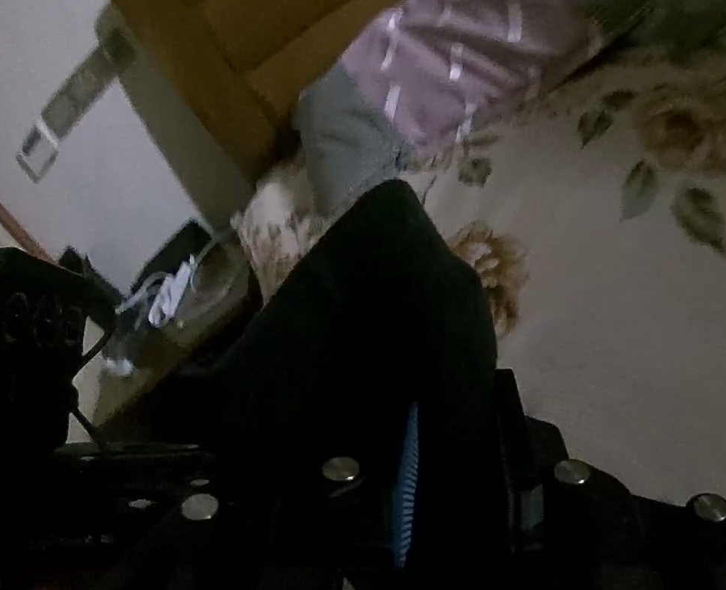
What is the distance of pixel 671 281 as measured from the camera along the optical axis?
26.3 cm

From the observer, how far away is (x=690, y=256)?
10.34 inches

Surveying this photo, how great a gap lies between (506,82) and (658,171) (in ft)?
0.964

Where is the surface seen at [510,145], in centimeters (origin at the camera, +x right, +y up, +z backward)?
(16.8, 17.4, -50.2)

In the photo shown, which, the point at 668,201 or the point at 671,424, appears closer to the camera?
the point at 671,424

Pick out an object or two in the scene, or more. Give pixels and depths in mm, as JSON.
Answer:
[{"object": "pants", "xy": [375, 337], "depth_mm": 114}]

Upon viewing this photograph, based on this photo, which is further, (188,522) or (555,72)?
(555,72)

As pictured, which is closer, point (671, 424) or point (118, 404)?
point (671, 424)

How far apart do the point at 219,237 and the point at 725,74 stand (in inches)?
38.71

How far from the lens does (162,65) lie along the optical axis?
76.4 cm

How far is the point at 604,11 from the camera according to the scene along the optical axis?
45.0cm

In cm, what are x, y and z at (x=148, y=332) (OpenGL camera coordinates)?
(-45.3, -8.2, -90.3)

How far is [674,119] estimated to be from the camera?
351 millimetres

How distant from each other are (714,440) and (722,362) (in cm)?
5.0

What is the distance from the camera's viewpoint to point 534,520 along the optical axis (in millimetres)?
67

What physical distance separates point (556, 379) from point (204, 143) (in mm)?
884

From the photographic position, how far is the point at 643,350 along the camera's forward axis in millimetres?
249

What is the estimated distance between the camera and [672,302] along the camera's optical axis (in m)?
0.254
